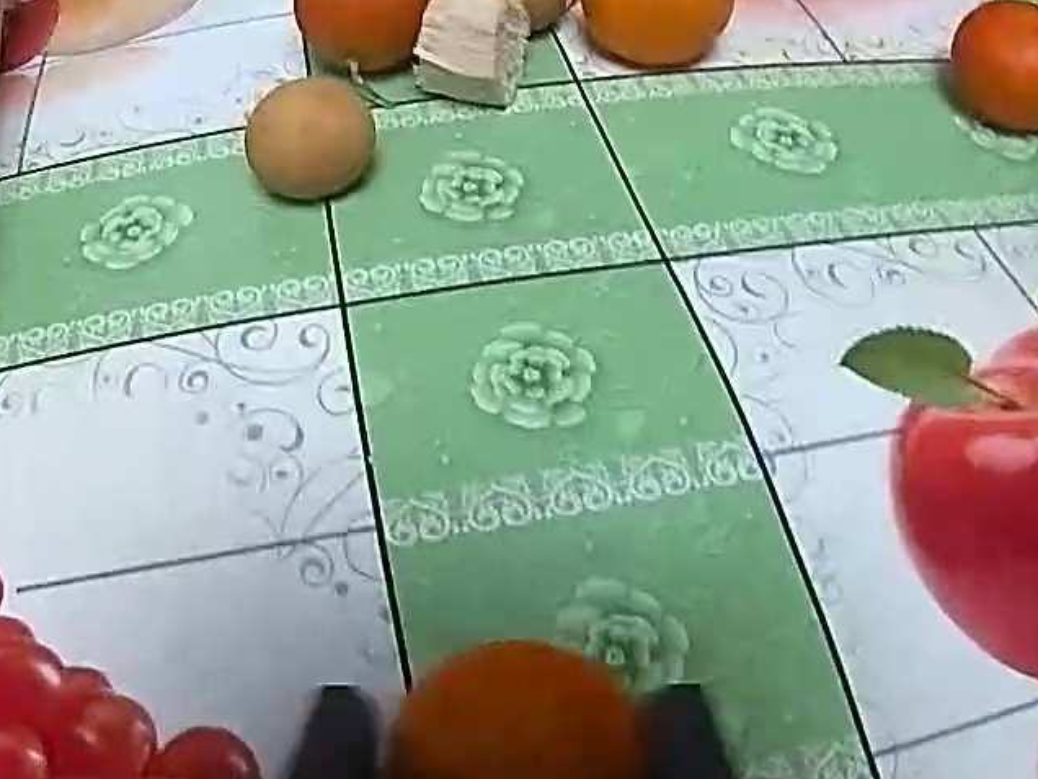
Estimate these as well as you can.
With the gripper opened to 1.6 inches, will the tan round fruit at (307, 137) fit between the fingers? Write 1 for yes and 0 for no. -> 1
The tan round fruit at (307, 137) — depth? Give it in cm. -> 18
